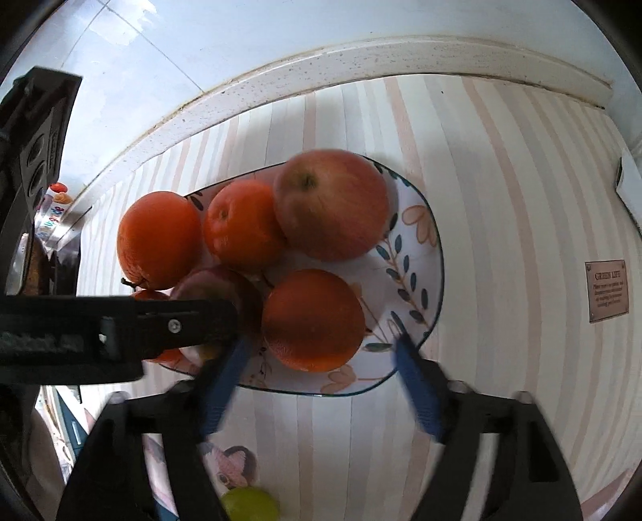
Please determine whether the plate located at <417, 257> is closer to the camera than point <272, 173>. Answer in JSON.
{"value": true}
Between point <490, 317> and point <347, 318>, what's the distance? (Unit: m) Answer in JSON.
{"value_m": 0.101}
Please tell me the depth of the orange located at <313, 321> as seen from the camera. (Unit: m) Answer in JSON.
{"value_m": 0.115}
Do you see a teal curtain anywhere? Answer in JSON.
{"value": false}
